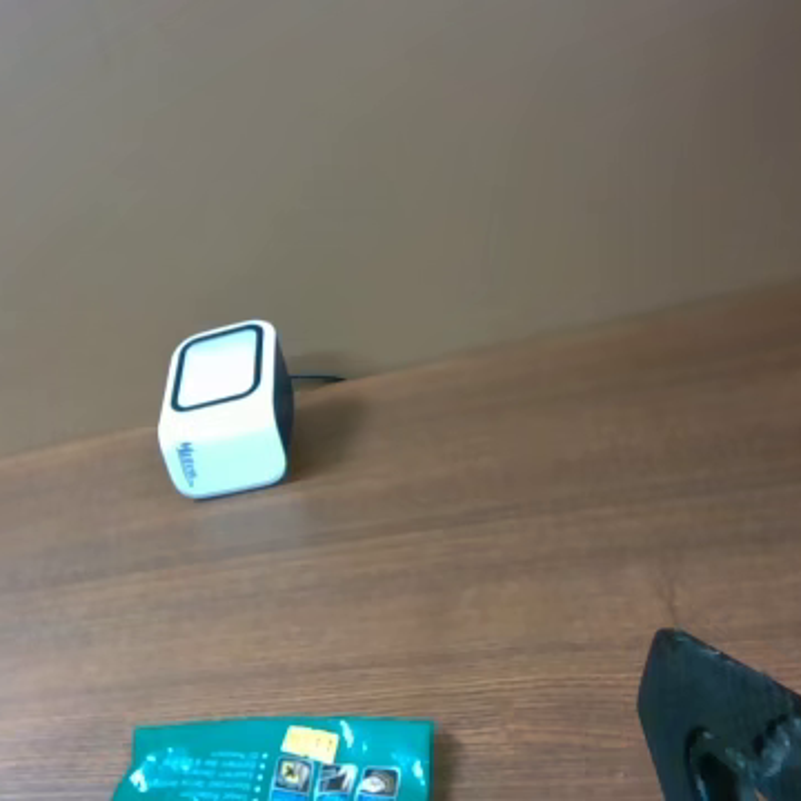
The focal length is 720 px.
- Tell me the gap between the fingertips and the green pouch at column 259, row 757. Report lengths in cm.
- That's about 21.9 centimetres.
